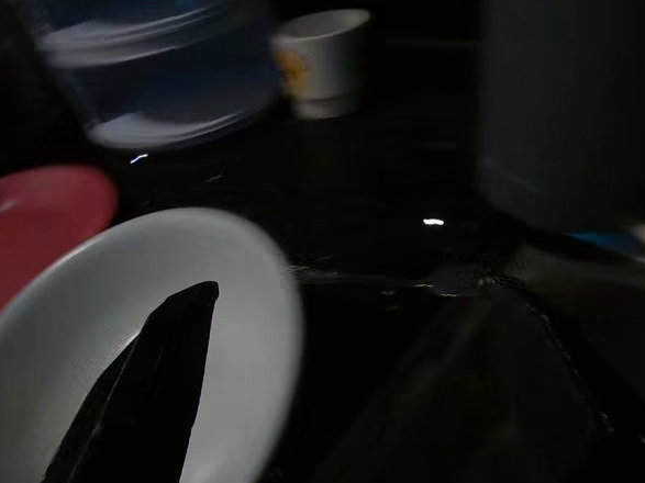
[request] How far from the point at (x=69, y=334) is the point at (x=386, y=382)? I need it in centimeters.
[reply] Somewhere around 14.7 cm.
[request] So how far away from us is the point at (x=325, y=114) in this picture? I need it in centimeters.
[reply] Looks like 40.4 cm.
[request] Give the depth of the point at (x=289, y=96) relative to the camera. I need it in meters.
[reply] Roughly 0.448 m from the viewpoint.
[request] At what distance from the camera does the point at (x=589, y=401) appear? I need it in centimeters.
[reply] Its depth is about 6.9 cm.
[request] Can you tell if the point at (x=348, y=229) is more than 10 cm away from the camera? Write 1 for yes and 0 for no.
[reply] 1
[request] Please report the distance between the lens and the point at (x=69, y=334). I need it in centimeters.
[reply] 20.4 cm from the camera.
